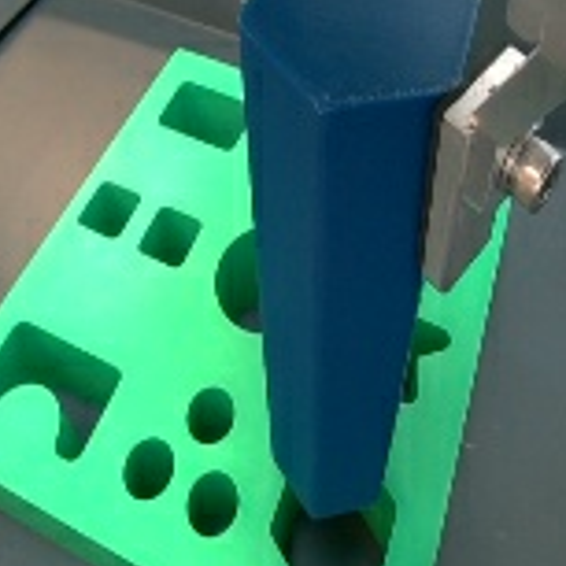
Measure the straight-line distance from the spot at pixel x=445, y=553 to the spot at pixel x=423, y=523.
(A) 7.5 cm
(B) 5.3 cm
(B)

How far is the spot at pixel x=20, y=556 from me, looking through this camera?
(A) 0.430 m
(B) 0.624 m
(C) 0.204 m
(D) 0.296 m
(D)

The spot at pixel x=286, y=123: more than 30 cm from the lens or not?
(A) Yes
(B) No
(B)

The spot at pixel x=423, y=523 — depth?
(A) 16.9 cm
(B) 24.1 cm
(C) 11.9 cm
(B)

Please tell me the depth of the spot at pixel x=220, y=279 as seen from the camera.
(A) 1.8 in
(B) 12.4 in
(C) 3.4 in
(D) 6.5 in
(B)

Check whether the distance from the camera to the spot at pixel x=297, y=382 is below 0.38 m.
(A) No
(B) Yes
(B)

